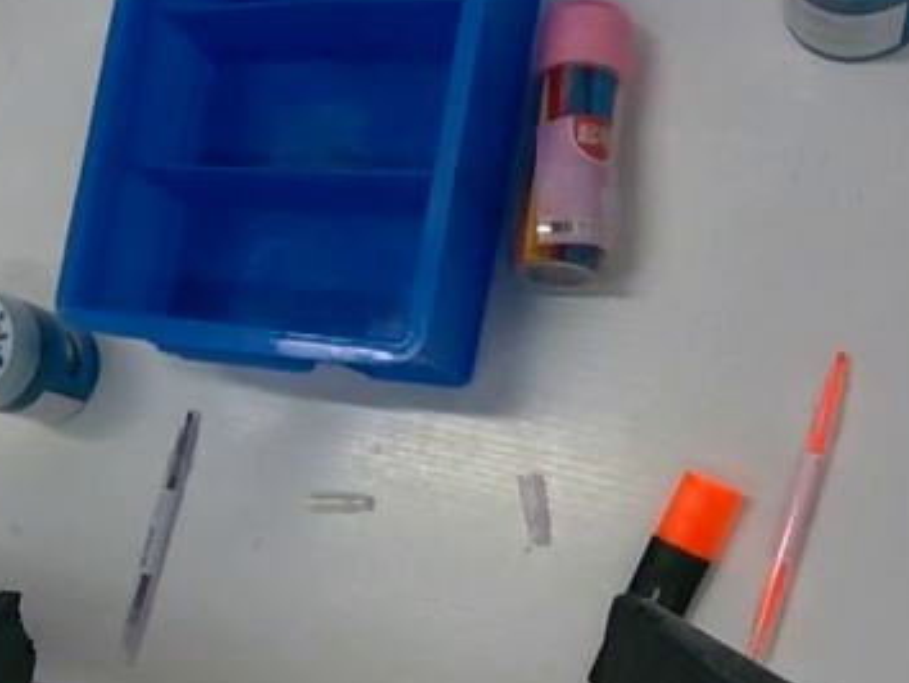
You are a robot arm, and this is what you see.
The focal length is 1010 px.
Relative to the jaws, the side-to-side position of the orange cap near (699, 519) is 15 centimetres to the right.
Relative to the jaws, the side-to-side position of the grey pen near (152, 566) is 11 centimetres to the left.
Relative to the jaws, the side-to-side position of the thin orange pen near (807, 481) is 20 centimetres to the right.
